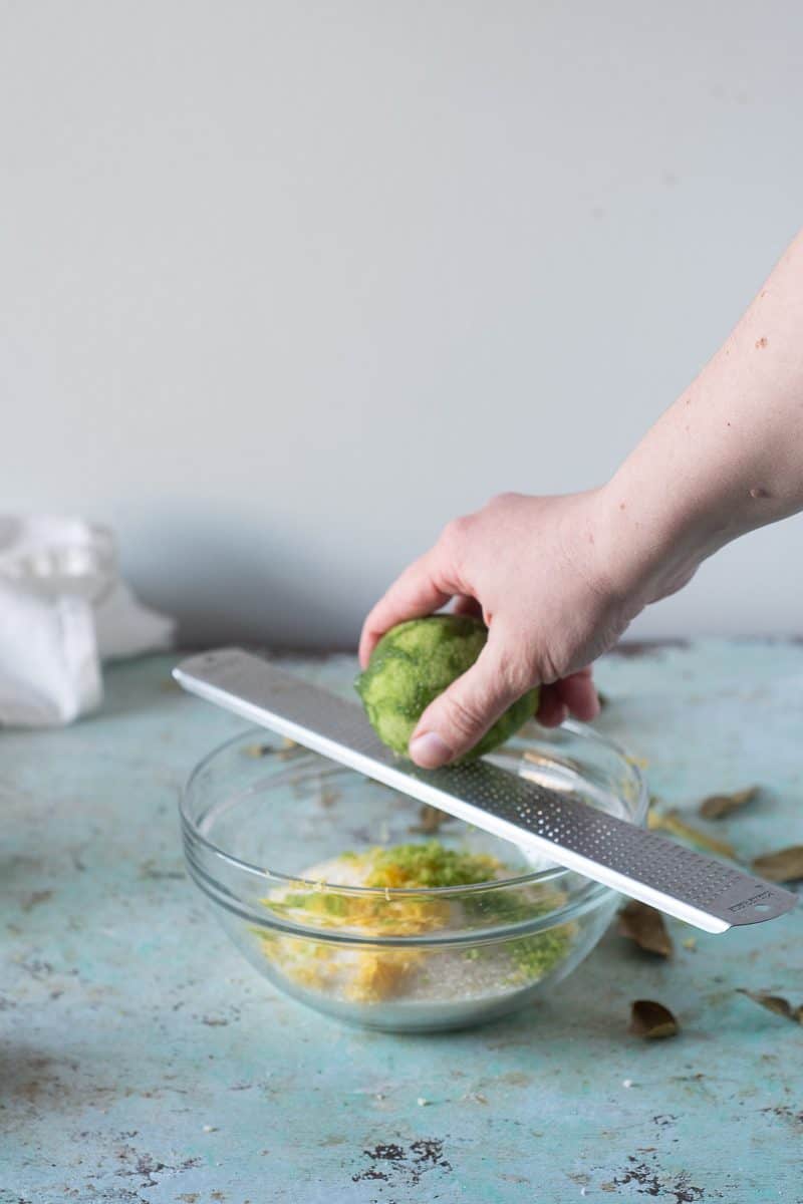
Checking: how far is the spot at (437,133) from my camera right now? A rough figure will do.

The camera is 1.27 meters from the spot at (437,133).

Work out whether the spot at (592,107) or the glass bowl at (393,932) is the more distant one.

the spot at (592,107)

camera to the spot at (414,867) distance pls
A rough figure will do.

I'd say 0.91 meters.

